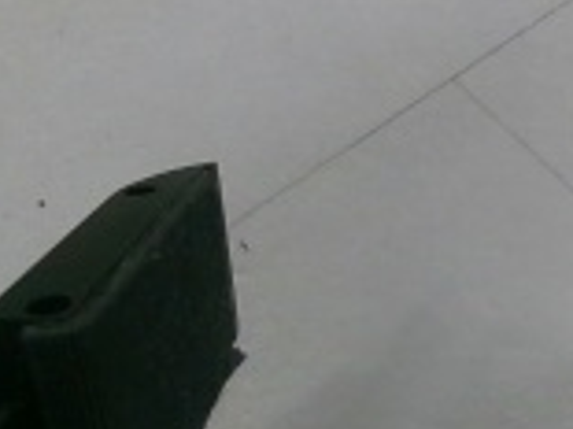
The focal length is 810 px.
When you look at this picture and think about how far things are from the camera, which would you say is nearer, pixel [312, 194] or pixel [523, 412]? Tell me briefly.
Pixel [523, 412] is closer.
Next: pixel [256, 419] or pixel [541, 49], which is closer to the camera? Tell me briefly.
I'd say pixel [256, 419].
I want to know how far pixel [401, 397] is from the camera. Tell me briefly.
Estimated at 12 centimeters.
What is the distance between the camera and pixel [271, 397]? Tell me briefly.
Depth: 13 centimeters.
